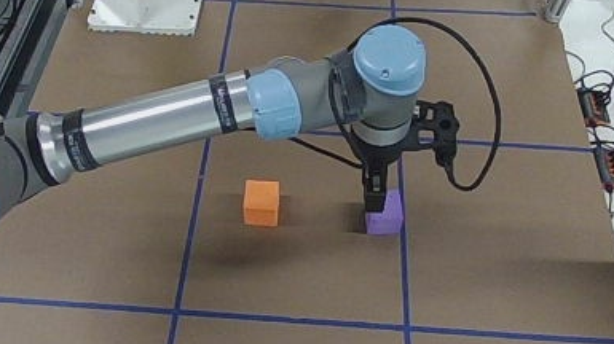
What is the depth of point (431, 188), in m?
1.159
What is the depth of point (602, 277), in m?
1.054
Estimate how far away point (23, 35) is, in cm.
246.6
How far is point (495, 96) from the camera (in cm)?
130.5
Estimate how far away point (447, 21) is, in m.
1.439
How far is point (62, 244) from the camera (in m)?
1.090
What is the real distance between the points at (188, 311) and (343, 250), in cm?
29.7
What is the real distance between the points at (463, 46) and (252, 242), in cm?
70.0
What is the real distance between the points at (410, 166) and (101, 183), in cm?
61.8
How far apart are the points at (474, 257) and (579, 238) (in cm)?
20.5
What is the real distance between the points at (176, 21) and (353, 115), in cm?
87.7
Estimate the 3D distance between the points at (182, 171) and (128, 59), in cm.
34.0
